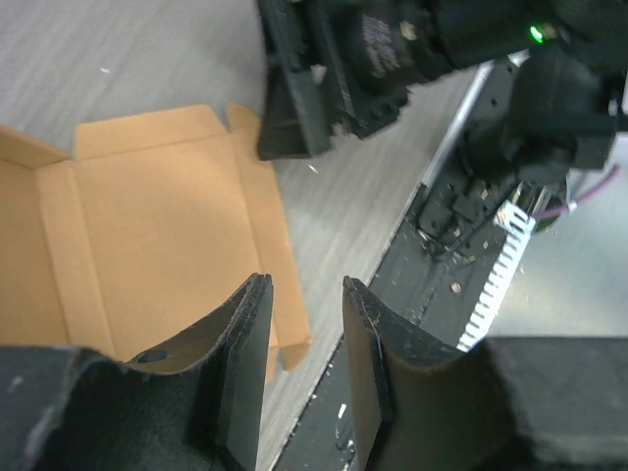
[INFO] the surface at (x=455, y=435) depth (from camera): 44 mm.
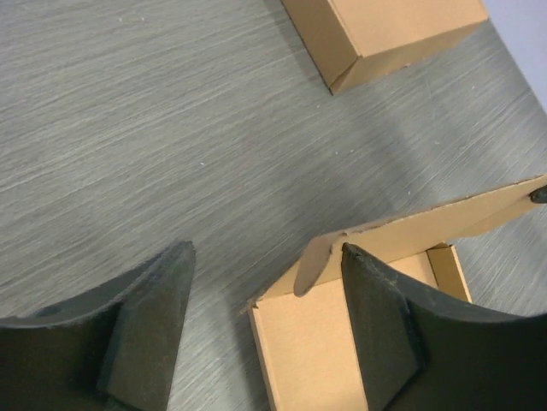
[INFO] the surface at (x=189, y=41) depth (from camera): 336 mm.
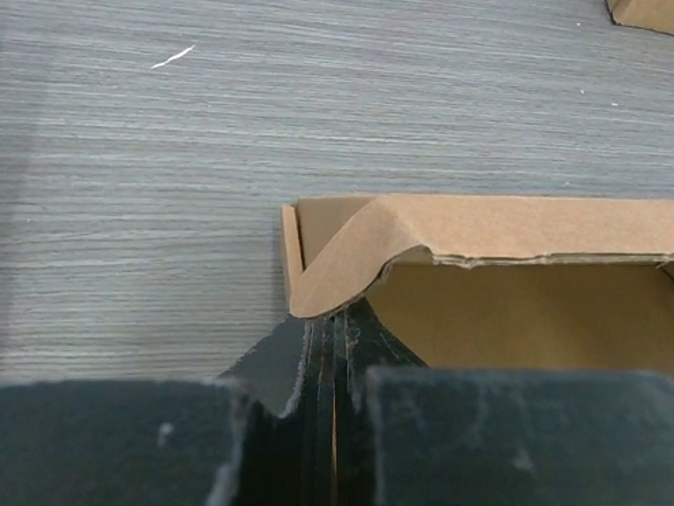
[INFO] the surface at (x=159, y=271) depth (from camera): 224 mm.
